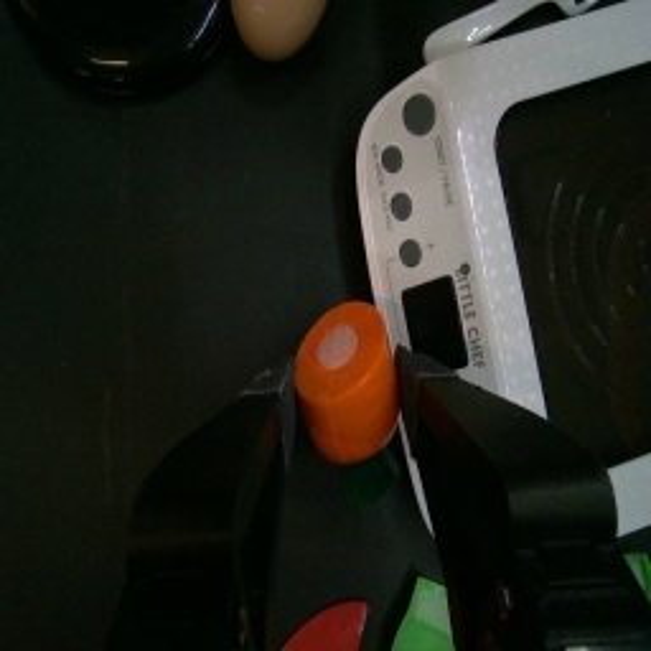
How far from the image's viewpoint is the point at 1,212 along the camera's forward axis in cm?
15.0

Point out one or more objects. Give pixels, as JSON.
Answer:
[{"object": "white scale", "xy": [522, 232]}]
